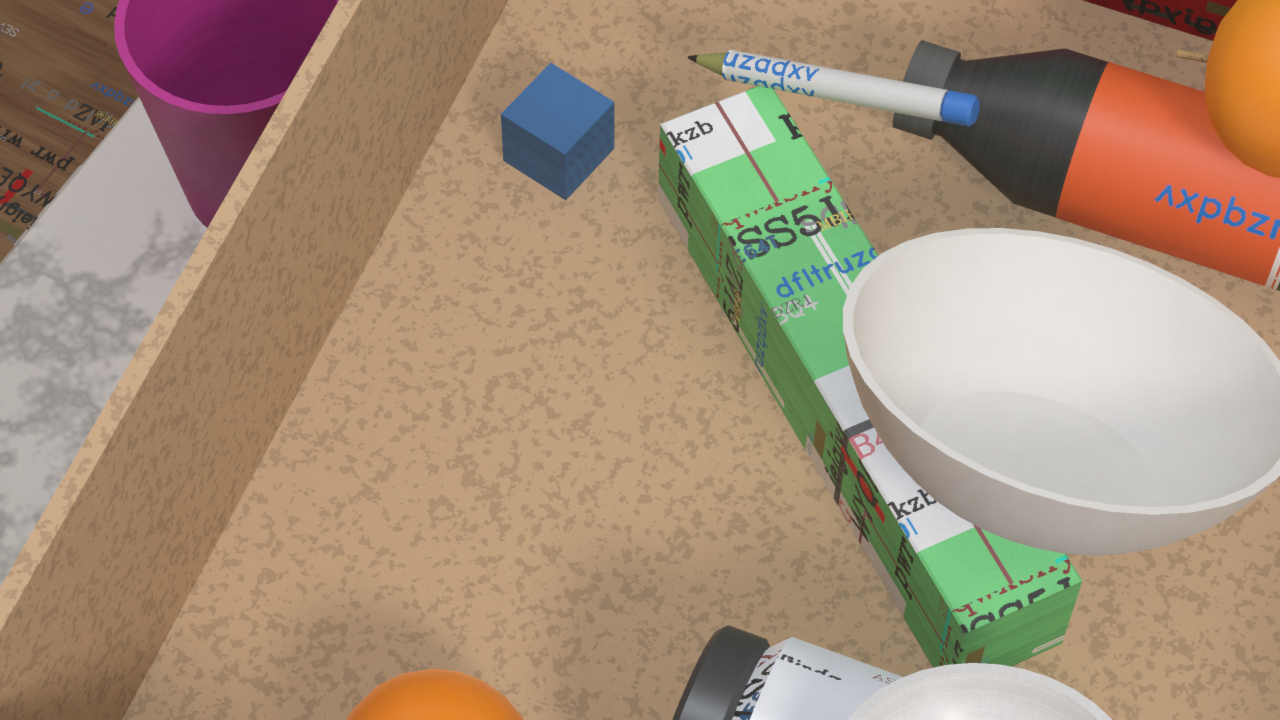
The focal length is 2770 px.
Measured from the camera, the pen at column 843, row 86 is 34.1 inches away.
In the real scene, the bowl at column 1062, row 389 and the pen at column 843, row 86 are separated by 4.7 inches, point to point.
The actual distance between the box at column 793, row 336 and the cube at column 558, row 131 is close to 4.5 inches.
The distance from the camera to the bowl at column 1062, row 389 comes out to 32.7 inches.
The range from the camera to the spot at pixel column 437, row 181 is 36.1 inches.
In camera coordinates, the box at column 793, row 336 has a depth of 32.9 inches.
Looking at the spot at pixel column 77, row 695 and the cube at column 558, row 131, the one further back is the cube at column 558, row 131.
